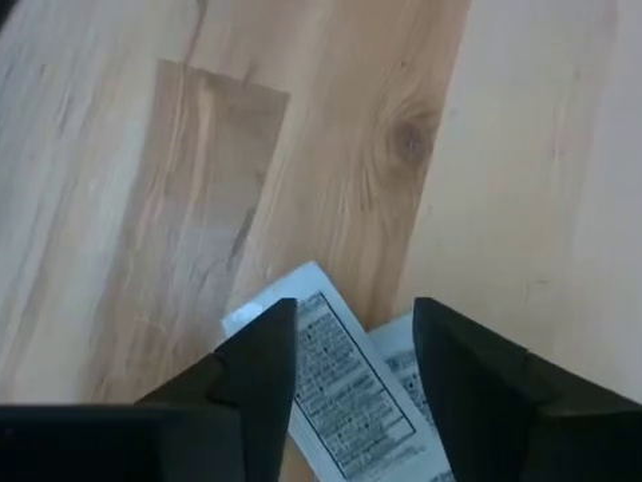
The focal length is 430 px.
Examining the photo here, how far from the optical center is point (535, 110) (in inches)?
5.00

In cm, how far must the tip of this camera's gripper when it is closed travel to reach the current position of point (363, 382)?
1.9

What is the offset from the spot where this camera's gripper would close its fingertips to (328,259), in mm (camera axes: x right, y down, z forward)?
(-7, -15, 11)

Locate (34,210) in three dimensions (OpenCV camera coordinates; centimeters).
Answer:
(-8.2, -0.9, 12.2)

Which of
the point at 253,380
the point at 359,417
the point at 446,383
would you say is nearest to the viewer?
the point at 253,380

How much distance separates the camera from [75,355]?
116 millimetres

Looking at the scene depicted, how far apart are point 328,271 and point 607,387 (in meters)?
0.08

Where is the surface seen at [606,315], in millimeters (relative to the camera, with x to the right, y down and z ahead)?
(79, 21, 119)

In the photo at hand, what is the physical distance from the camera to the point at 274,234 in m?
0.12

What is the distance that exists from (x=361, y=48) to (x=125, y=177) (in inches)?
3.10

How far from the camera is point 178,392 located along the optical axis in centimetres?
6.0

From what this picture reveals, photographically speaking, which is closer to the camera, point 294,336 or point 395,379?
point 294,336

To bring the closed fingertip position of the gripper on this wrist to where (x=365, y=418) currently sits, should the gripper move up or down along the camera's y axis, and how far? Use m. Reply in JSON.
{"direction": "down", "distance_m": 0.027}

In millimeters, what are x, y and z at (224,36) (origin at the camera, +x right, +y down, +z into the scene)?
(-29, -61, 129)

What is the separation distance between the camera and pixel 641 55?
0.13m

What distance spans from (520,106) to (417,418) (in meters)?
0.09

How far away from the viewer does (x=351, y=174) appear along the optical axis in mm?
124

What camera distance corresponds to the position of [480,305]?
0.12m

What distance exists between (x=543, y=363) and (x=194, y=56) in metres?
0.12

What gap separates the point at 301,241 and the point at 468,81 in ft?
0.23

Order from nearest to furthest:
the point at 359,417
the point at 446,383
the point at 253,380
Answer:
1. the point at 253,380
2. the point at 446,383
3. the point at 359,417

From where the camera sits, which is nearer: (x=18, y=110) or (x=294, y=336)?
(x=294, y=336)

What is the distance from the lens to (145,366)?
0.12 m

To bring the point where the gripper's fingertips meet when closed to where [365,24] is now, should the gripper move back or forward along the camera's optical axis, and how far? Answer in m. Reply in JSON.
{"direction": "forward", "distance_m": 0.021}

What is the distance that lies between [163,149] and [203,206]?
21 millimetres

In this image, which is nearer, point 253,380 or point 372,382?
point 253,380

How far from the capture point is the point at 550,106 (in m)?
0.13
